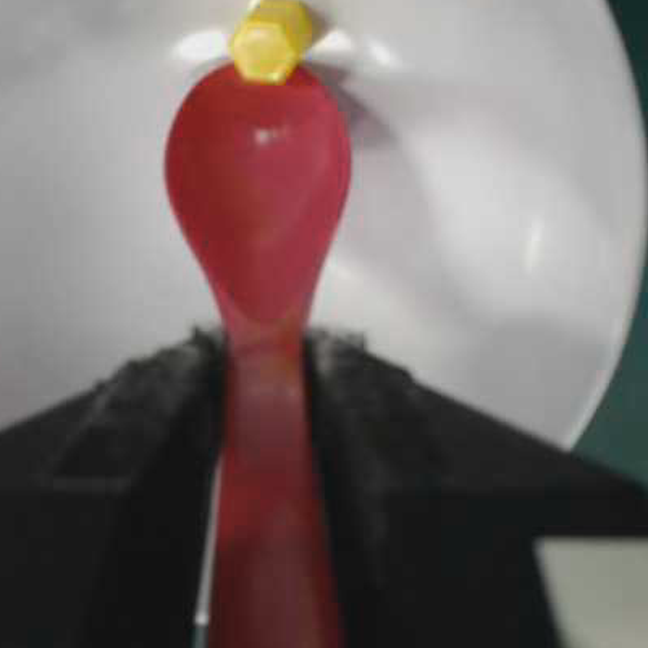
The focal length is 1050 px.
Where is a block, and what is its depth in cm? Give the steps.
Pixel: (275, 37)
Edge pixels: (245, 19), (299, 60)
Apparent size = sqrt((299 - 245)**2 + (60 - 19)**2) = 68 px
Real size ~ 1.3 cm
Depth = focal length * real size / apparent size = 1050 * 1.3 / 68 = 20.1 cm
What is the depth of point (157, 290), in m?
0.236
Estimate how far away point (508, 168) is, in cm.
19.7
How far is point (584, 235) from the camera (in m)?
0.177
